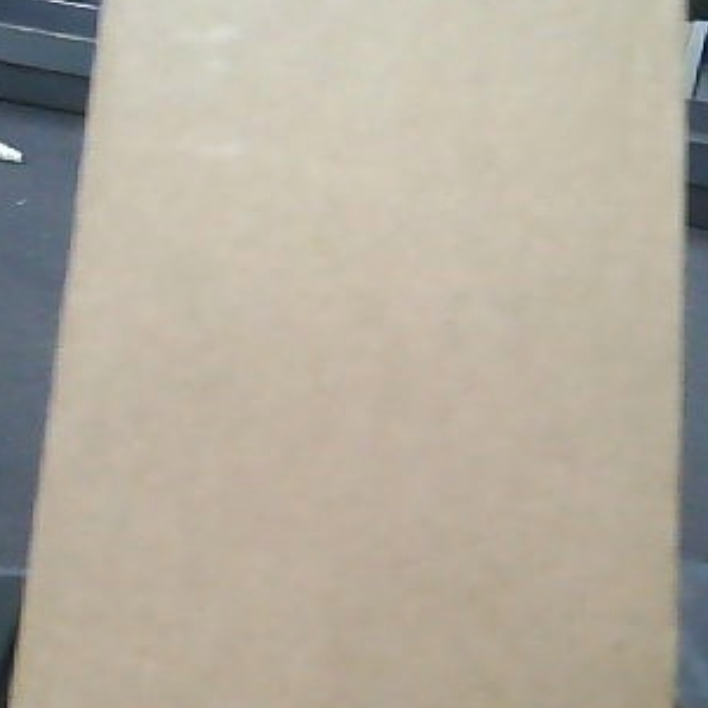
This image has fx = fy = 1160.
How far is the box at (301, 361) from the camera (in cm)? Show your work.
True span ≈ 4.6 cm
Endpoints: (56, 357), (679, 368)
Span in pixels = sqrt((679 - 56)^2 + (368 - 357)^2) = 623 px
Depth = focal length * true span / span in pixels = 1160 * 4.6 / 623 = 8.6 cm
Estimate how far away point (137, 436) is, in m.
0.09
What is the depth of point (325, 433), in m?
0.09
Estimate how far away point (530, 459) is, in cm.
8.3
